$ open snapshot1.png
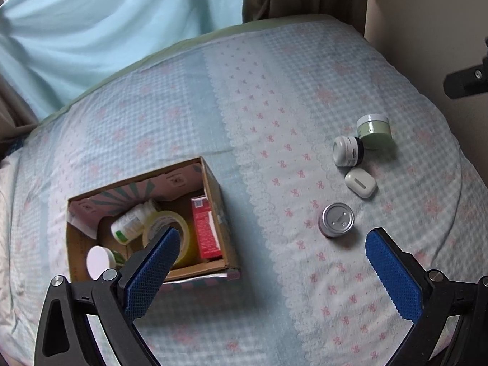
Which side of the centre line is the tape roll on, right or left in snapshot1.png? Left.
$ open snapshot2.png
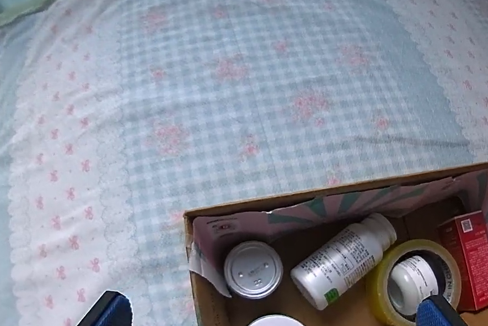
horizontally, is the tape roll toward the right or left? Right.
